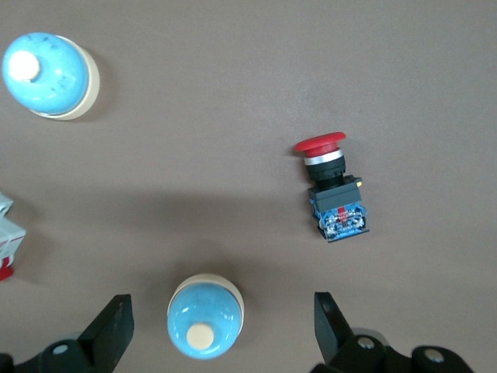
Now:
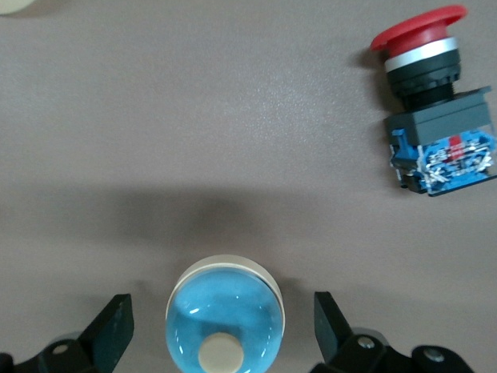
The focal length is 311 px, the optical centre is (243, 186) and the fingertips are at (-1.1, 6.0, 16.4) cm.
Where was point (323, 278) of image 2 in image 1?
[270, 289]
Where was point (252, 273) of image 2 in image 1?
[222, 286]
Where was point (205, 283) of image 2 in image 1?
[192, 293]
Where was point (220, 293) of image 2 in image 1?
[201, 298]
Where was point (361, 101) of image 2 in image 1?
[293, 177]
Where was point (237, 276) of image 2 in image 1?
[212, 288]
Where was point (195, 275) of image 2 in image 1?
[187, 287]
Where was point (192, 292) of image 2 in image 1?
[184, 298]
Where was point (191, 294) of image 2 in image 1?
[184, 299]
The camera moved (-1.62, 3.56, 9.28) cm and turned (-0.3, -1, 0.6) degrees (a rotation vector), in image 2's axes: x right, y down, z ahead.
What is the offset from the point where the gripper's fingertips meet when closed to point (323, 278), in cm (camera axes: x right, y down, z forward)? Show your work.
Match in image 1: (270, 289)
Lens distortion: small
With the camera's turn undone = (270, 289) rotated by (0.3, 1, -0.6) degrees = (276, 287)
Parallax in x = 276 - 323 = -47 px
Pixels from centre = 276 - 243 = 33 px
Depth = (focal length * move right - pixels from centre * move ahead) / parallax = (311 * (-1.62) - 33 * 9.28) / (-47) = (-503.82 - 306.24) / (-47) = -810.06 / (-47) = 17.2 cm
Right of the camera = (x - centre x) * depth / focal length = (323 - 243) * 17.2 / 311 = 4.4 cm
Down from the camera = (y - centre y) * depth / focal length = (278 - 186) * 17.2 / 311 = 5.1 cm
Offset = (right, down, depth) - fingertips = (4.4, 5.1, 17.2) - (-1.1, 6.0, 16.4) = (5.5, -0.9, 0.8) cm
Between the fingers? no
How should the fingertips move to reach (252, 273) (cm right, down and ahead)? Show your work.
Match in image 1: (222, 286)
Lens distortion: small
With the camera's turn undone = (222, 286) rotated by (0.3, 1, -0.6) degrees = (229, 284)
Parallax in x = 229 - 252 = -23 px
Pixels from centre = 229 - 243 = -14 px
Depth = (focal length * move right - pixels from centre * move ahead) / parallax = (311 * (-1.62) - (-14) * 9.28) / (-23) = (-503.82 - (-129.92)) / (-23) = -373.9 / (-23) = 16.3 cm
Right of the camera = (x - centre x) * depth / focal length = (252 - 243) * 16.3 / 311 = 0.5 cm
Down from the camera = (y - centre y) * depth / focal length = (273 - 186) * 16.3 / 311 = 4.6 cm
Offset = (right, down, depth) - fingertips = (0.5, 4.6, 16.3) - (-1.1, 6.0, 16.4) = (1.6, -1.4, -0.1) cm
Between the fingers? maybe
